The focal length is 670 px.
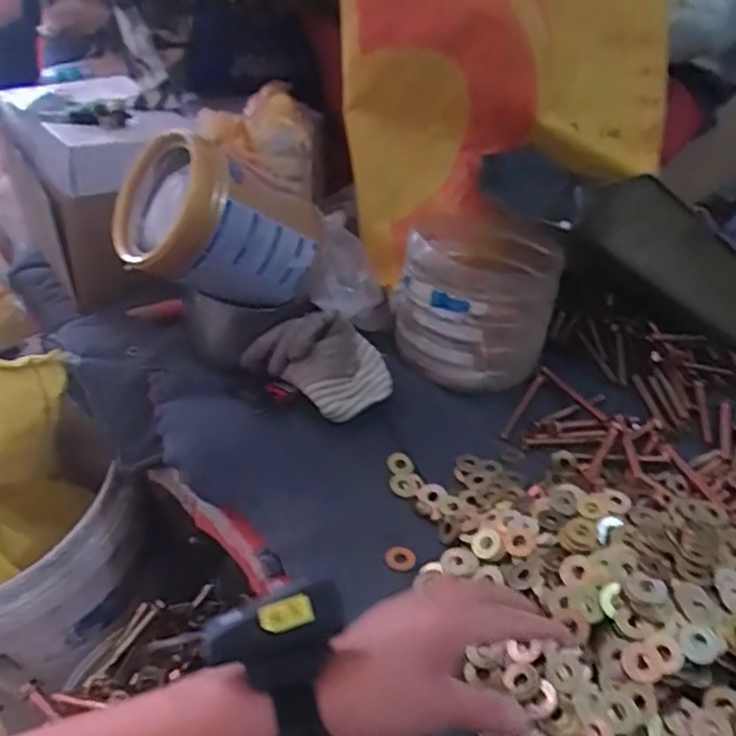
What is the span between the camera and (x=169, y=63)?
2.912 feet

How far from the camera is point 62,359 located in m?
0.694

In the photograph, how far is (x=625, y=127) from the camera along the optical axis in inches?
33.28

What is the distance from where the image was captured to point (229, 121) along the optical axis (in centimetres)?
82.7

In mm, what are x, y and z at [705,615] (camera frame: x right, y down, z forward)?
(226, 165, 449)

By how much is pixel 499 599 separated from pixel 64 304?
70.5 cm

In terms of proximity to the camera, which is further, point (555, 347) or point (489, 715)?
point (555, 347)

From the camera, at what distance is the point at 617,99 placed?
0.827 m

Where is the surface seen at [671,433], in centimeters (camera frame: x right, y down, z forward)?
(30.0, 6.5, 66.5)

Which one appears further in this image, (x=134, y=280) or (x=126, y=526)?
(x=134, y=280)

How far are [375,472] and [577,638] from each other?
222 mm

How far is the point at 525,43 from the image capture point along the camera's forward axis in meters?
0.748

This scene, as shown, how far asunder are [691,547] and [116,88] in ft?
2.969

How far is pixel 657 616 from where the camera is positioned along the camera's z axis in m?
0.449

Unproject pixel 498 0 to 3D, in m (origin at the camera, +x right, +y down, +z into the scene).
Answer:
(0.137, -0.388, 0.711)

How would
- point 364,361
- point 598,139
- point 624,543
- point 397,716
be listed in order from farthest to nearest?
point 598,139, point 364,361, point 624,543, point 397,716

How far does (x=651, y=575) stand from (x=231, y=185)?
46.1 centimetres

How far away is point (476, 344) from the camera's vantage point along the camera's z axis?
0.682m

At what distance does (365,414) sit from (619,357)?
1.083 ft

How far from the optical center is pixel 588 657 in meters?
0.450

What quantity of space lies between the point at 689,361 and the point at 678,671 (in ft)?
1.354

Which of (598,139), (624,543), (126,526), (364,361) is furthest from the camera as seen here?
(598,139)
